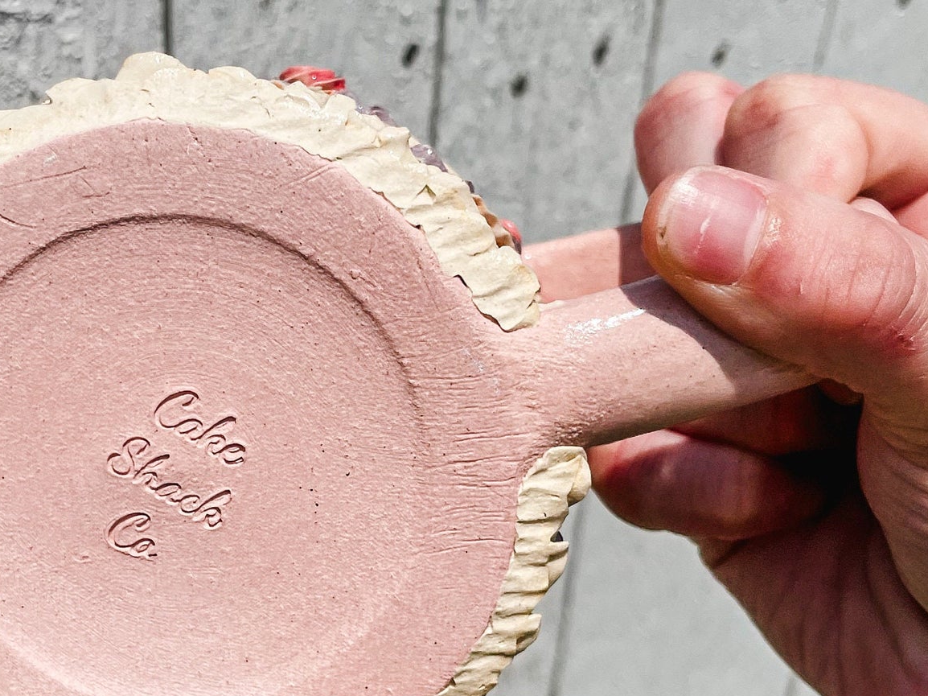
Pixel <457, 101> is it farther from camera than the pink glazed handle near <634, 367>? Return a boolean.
True
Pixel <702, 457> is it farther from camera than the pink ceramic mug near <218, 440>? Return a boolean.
True
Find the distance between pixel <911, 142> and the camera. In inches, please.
12.1 in
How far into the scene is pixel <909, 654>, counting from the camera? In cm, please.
33.0 cm
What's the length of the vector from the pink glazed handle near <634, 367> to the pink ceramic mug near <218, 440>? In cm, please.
5.3 cm
